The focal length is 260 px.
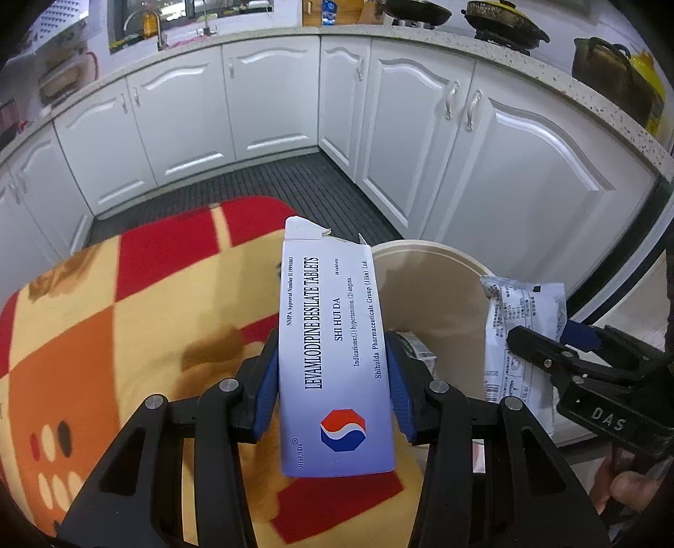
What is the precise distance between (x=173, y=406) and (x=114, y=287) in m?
0.218

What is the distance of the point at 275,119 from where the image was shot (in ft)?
3.723

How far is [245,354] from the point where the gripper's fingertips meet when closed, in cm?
7.9

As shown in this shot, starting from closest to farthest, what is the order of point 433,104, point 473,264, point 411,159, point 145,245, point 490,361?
1. point 490,361
2. point 145,245
3. point 473,264
4. point 433,104
5. point 411,159

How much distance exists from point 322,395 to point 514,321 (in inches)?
4.99

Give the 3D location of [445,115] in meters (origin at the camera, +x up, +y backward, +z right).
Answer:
(0.401, -0.517, 0.282)

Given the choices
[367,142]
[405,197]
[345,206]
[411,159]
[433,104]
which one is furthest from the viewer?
[345,206]

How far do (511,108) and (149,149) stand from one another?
141.2 centimetres

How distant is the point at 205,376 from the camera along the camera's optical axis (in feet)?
0.525

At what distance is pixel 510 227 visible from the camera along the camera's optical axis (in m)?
0.478

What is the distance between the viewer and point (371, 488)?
12.0cm

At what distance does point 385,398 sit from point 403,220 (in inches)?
33.57

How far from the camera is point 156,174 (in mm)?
1046

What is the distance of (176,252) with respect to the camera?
22.8 centimetres

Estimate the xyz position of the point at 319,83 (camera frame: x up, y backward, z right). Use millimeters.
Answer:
(972, -1055, -73)

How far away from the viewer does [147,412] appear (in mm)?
57

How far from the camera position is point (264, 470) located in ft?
0.410

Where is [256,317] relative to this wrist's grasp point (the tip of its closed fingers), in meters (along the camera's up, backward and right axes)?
(0.003, -0.061, -0.059)

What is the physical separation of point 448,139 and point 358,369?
65.8 centimetres

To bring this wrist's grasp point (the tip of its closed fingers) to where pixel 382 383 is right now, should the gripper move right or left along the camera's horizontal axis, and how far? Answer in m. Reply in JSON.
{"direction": "right", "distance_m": 0.020}

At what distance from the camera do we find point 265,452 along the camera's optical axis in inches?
5.23

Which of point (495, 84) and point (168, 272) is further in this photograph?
point (495, 84)

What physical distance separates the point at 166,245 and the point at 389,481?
0.948 feet

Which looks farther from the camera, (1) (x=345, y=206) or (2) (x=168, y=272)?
(1) (x=345, y=206)

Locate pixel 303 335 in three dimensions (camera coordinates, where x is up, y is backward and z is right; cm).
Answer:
(-2.5, -10.3, -1.2)

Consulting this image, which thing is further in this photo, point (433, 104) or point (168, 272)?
point (433, 104)

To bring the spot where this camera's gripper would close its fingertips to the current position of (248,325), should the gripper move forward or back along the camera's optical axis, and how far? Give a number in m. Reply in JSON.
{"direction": "forward", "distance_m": 0.057}
